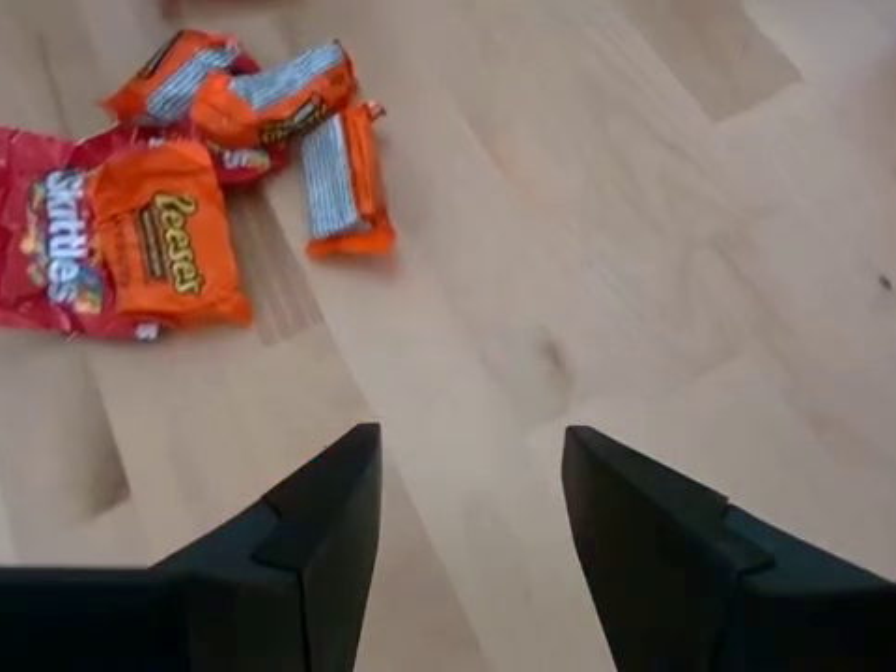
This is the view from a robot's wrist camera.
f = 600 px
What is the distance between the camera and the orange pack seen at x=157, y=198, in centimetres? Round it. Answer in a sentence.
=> The orange pack seen at x=157, y=198 lies at roughly 24 centimetres from the camera.
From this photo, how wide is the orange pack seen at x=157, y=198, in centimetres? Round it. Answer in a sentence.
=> To fit around the orange pack seen at x=157, y=198, the fingers should spread 5 centimetres.
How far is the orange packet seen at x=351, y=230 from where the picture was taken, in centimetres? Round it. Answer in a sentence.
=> The depth of the orange packet seen at x=351, y=230 is 24 centimetres.
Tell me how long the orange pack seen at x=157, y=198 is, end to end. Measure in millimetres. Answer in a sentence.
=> In the real world, the longest dimension of the orange pack seen at x=157, y=198 is about 71 millimetres.
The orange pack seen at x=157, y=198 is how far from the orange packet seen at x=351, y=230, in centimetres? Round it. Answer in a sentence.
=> A straight line from the orange packet seen at x=351, y=230 to the orange pack seen at x=157, y=198 would be 8 centimetres long.
